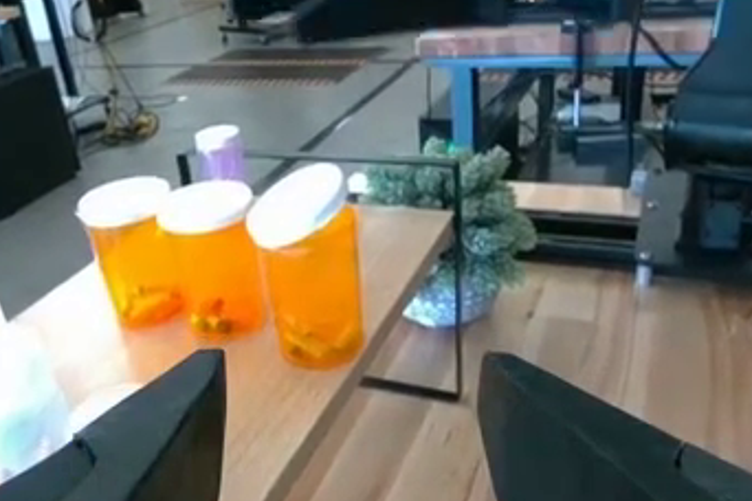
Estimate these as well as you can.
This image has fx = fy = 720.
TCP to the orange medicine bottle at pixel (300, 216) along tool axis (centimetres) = 19
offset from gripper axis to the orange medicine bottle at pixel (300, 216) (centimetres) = left: 1, down: 3
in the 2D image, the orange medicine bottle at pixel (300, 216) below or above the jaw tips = above
